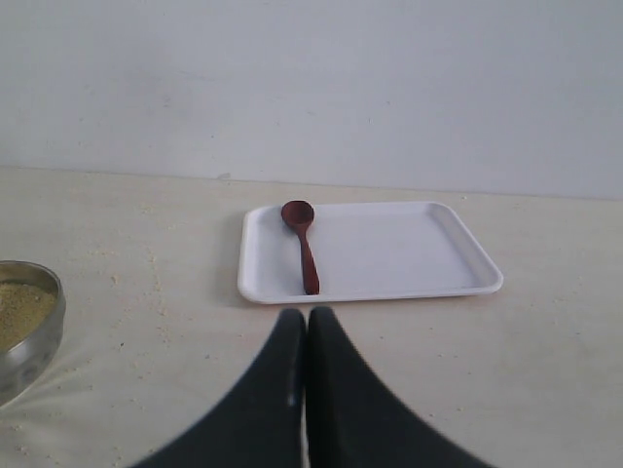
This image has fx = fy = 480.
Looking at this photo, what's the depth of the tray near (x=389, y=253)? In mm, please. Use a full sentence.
The image puts the tray near (x=389, y=253) at a depth of 534 mm.
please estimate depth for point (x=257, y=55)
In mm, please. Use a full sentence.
Along the camera's viewing axis, point (x=257, y=55) is 625 mm out.
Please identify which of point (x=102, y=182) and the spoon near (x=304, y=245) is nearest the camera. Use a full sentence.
Weighing point (x=102, y=182) against the spoon near (x=304, y=245) for camera distance, the nearer is the spoon near (x=304, y=245).
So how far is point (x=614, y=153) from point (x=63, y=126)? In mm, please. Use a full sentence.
Point (x=614, y=153) and point (x=63, y=126) are 764 mm apart.
